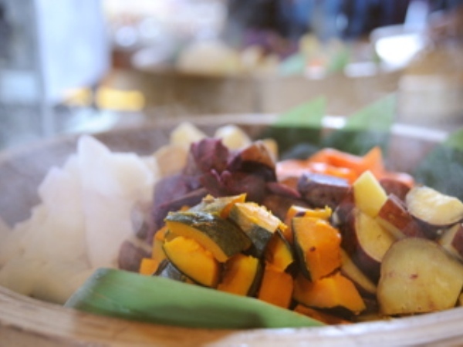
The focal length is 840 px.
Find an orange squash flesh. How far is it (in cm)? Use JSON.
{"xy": [209, 233], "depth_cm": 50.5}
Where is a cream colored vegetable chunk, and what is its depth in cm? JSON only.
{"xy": [369, 194], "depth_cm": 59.3}
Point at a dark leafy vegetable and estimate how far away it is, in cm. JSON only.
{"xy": [178, 303], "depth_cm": 47.9}
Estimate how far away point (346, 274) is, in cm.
55.0
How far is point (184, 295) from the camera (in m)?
0.48
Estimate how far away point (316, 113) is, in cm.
86.4
